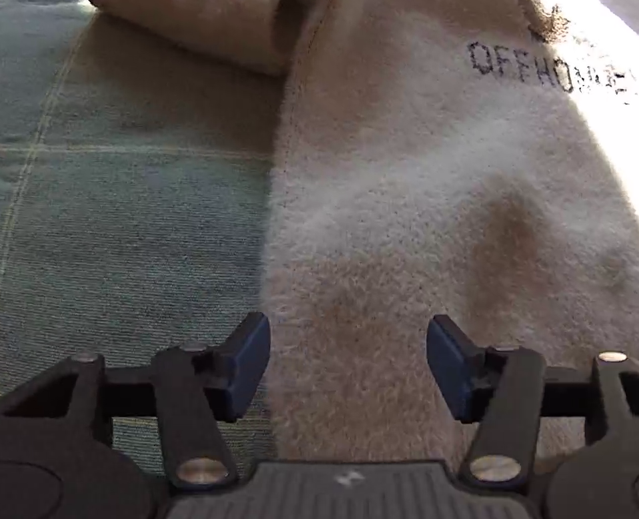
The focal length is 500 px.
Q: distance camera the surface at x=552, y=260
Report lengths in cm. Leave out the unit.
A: 25.7
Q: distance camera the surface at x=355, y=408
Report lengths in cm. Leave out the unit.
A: 21.0
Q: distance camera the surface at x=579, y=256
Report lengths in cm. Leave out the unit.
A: 26.1
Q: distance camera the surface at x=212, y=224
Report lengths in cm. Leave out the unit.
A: 24.8
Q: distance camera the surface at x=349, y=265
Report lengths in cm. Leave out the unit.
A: 23.4
